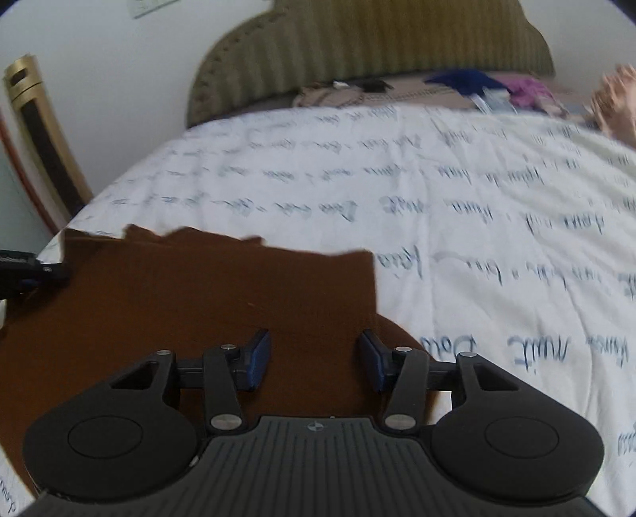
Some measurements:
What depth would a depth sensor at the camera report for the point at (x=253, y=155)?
~37.6 centimeters.
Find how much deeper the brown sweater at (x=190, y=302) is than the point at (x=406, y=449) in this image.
~13.4 centimeters.
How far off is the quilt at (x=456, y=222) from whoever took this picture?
~22.5 centimeters.
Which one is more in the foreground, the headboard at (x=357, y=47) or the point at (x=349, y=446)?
The point at (x=349, y=446).
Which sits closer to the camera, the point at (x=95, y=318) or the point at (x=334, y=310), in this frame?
The point at (x=334, y=310).
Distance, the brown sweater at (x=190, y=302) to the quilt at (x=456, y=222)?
~21.1 centimeters.
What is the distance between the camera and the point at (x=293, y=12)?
~74.3 centimeters.
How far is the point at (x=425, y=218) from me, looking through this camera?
~23.5 centimeters.
